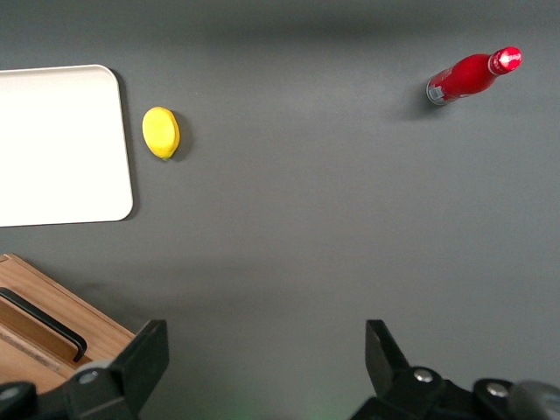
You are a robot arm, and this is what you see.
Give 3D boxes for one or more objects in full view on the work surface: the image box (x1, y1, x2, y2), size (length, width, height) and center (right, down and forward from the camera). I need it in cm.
- red bottle: [426, 46, 522, 105], [4.0, 3.8, 20.3], [25.2, -18.2, 47.4] cm

